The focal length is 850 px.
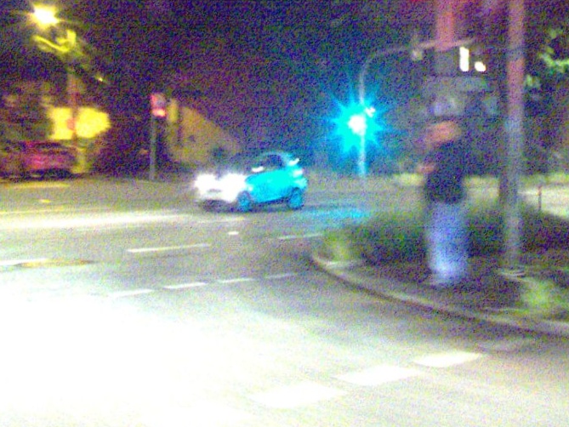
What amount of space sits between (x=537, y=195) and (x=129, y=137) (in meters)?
24.4

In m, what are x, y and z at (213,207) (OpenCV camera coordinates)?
(-1.73, -0.16, 20.80)

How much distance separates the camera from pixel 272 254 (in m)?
11.9

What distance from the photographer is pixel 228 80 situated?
4804cm

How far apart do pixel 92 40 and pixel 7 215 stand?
78.3 feet

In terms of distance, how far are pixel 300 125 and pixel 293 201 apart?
83.3 ft

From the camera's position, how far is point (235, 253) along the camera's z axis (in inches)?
483

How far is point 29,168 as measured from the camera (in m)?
34.9

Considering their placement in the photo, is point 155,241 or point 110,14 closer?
point 155,241

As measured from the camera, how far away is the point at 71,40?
40436mm

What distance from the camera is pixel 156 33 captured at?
133 feet

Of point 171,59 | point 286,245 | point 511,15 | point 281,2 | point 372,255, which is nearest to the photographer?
point 372,255

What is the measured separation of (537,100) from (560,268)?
106 ft

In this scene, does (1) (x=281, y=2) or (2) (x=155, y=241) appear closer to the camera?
(2) (x=155, y=241)

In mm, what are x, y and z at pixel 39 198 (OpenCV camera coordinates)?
(-6538, -415, 23050)

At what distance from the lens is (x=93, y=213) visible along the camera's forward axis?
18326 millimetres

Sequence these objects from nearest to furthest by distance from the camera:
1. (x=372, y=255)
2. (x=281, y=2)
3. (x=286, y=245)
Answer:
(x=372, y=255) < (x=286, y=245) < (x=281, y=2)

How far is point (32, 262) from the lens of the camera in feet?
36.3

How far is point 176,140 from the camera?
158 ft

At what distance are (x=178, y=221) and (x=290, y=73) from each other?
106 ft

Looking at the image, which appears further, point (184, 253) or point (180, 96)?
point (180, 96)

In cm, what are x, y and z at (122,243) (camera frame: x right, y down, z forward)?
(-251, 44, 1337)

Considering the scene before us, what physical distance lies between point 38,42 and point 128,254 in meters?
32.8
